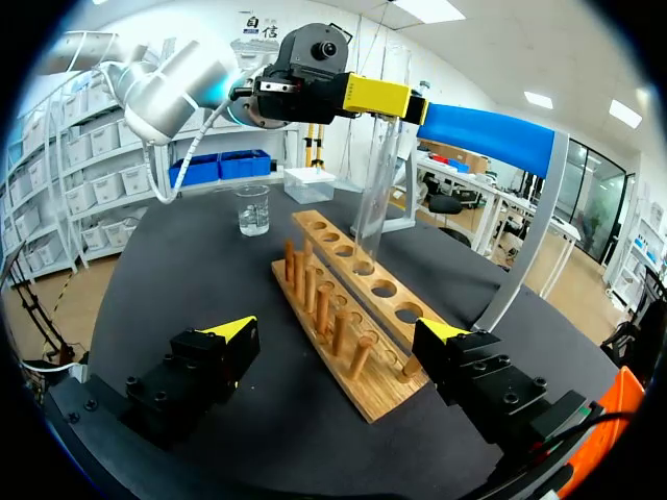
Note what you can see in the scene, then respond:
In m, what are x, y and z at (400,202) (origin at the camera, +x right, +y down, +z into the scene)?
(0.649, -0.422, 2.187)

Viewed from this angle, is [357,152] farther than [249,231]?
Yes

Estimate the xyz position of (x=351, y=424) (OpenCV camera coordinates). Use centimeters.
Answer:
(1.2, 15.3, 13.8)

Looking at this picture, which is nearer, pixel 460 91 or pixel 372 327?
pixel 372 327

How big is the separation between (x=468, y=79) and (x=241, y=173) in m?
4.62

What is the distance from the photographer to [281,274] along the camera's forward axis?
0.28 metres

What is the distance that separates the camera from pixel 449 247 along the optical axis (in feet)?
1.38

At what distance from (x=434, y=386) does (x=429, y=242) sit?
1.036ft

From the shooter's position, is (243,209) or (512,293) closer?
(512,293)

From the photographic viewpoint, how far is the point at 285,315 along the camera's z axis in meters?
0.24

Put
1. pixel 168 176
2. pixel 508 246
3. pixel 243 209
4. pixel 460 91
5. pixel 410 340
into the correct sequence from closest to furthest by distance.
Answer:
pixel 410 340 → pixel 243 209 → pixel 168 176 → pixel 508 246 → pixel 460 91

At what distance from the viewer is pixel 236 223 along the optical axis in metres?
0.43

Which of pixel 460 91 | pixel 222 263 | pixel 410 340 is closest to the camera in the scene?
pixel 410 340

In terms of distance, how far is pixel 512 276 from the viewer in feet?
0.63

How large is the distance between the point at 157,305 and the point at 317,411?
0.795ft

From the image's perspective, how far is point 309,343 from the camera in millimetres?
213

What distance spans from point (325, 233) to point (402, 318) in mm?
139

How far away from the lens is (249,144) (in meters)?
1.98

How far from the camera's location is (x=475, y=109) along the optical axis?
0.727 ft

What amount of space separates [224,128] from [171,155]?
2.362 feet

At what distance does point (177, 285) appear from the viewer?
253mm

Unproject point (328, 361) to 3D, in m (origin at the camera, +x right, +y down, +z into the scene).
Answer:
(-0.008, 0.110, 0.183)

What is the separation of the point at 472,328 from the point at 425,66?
12.559 ft
